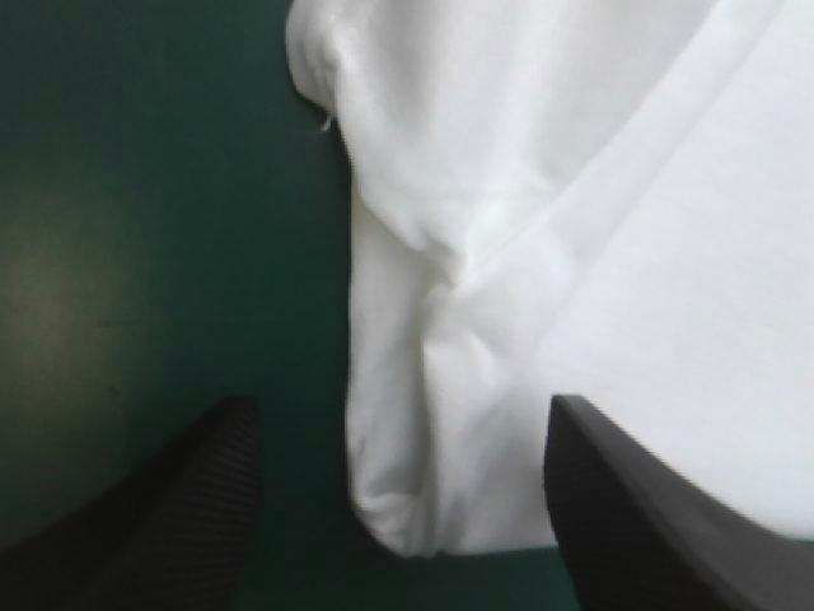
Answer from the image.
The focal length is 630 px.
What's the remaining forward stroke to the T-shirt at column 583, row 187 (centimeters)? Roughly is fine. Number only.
2
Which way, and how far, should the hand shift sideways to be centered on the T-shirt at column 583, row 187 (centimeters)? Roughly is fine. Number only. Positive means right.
3
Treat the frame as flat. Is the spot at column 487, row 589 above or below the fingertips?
below
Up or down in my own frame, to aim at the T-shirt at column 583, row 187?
up
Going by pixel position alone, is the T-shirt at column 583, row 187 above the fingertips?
yes
